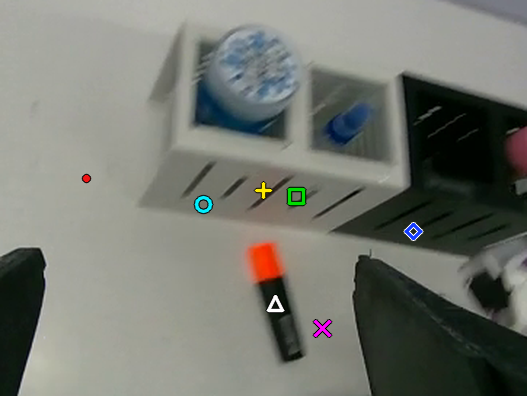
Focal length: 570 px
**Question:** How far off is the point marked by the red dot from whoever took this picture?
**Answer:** Looks like 0.486 m.

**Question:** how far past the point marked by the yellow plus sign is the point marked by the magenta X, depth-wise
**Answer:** It's 0.069 m farther away.

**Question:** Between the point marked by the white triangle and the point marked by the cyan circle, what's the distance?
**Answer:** It comes to 0.107 m.

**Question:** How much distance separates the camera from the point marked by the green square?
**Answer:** Depth: 0.470 m.

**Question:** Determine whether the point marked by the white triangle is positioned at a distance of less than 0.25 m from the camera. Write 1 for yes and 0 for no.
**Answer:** 0

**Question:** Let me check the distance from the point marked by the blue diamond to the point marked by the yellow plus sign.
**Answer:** 0.173 m

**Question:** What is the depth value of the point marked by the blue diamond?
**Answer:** It's 0.550 m away.

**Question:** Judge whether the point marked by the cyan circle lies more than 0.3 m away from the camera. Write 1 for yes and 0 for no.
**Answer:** 1

